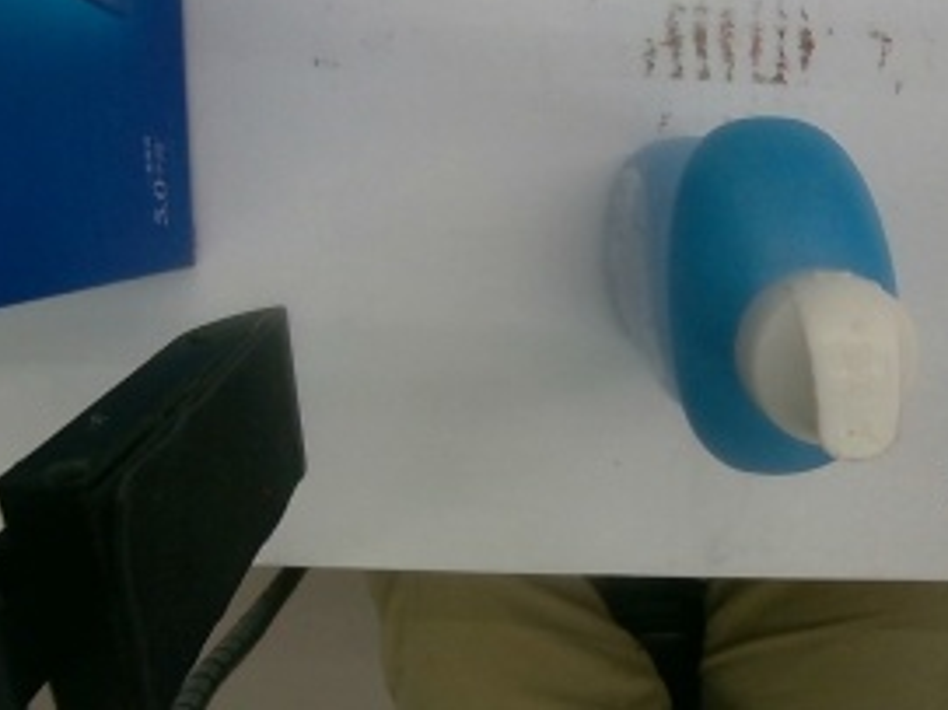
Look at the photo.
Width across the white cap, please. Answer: About 3.1 cm.
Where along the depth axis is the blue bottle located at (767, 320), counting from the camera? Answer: About 14.4 cm.
